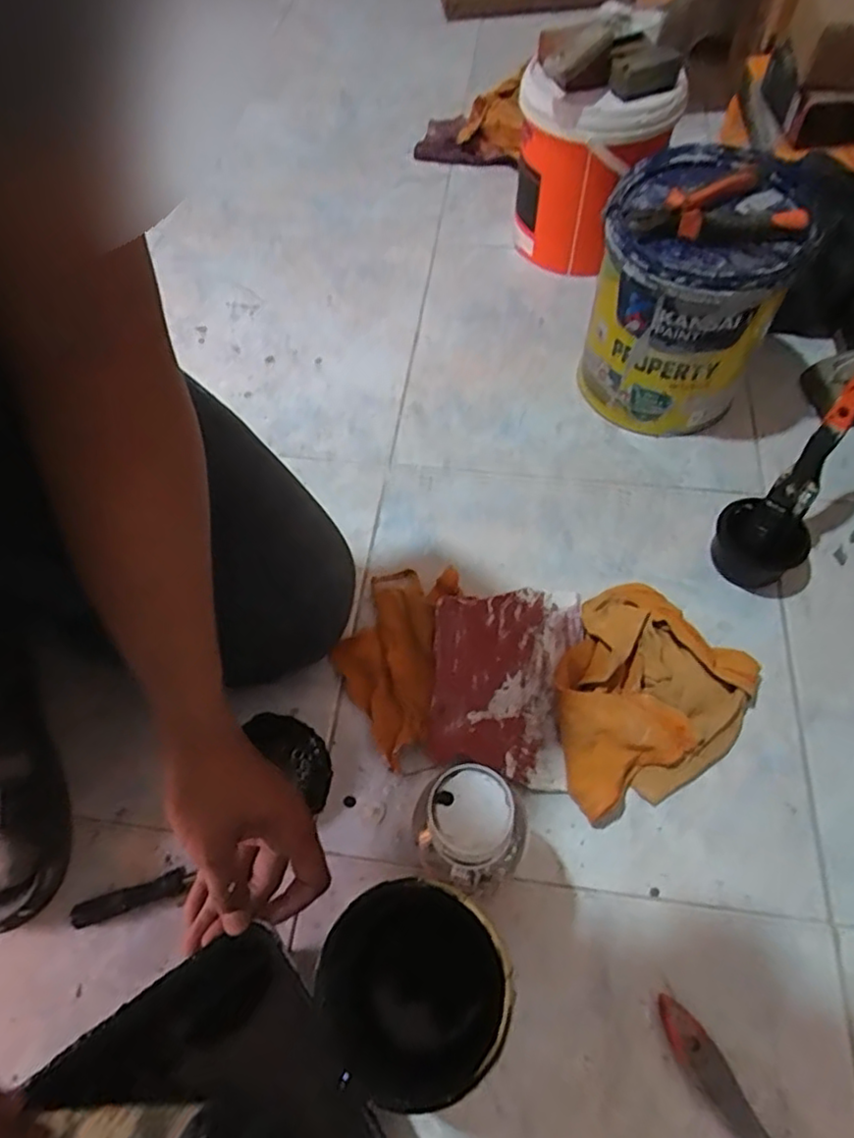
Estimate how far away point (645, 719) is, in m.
0.53
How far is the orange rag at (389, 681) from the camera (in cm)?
59.2
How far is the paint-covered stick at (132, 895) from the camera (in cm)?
50.6
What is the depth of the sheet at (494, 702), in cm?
57.1
